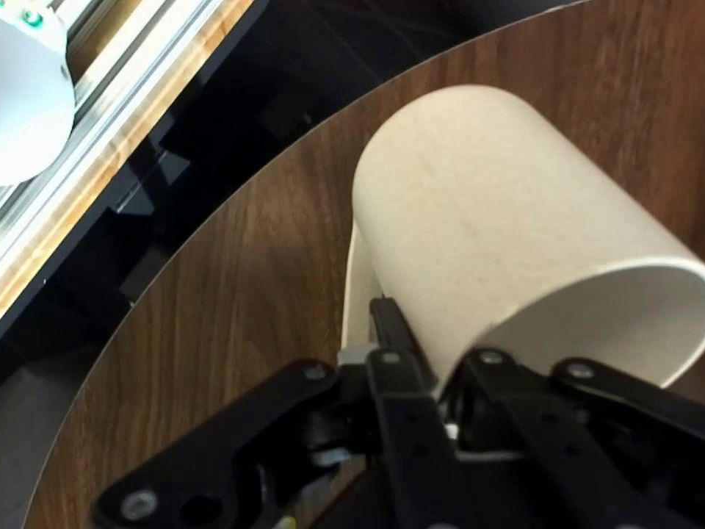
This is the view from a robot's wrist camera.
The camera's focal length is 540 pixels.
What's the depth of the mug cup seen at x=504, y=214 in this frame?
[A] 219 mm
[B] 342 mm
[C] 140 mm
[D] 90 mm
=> [C]
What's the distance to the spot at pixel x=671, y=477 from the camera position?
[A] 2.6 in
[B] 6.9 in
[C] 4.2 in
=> [C]
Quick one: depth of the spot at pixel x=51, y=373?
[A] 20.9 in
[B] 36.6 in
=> [B]
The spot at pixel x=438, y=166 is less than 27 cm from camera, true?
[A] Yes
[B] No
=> [A]
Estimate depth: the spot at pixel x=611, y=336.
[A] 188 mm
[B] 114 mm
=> [A]
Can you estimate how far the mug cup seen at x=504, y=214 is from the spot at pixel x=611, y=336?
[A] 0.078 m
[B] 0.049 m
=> [A]
